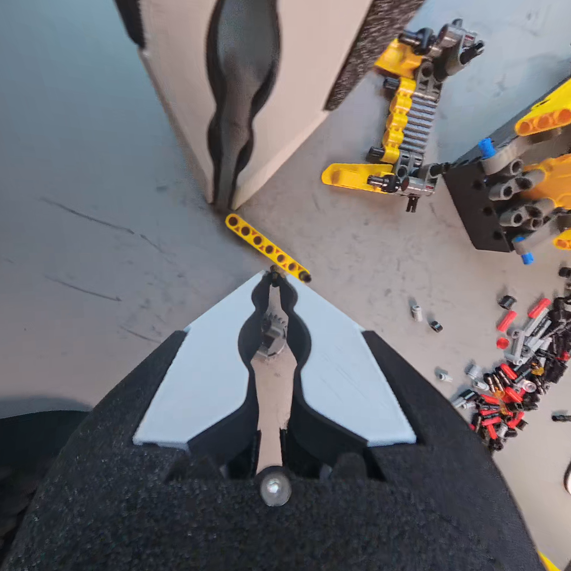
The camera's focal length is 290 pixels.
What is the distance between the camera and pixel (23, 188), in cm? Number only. 13.5
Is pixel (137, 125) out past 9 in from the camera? no
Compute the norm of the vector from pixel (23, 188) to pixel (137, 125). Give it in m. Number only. 0.061
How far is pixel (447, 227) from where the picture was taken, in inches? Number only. 7.3
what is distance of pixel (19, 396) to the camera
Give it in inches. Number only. 6.0
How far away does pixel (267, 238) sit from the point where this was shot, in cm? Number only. 16.3
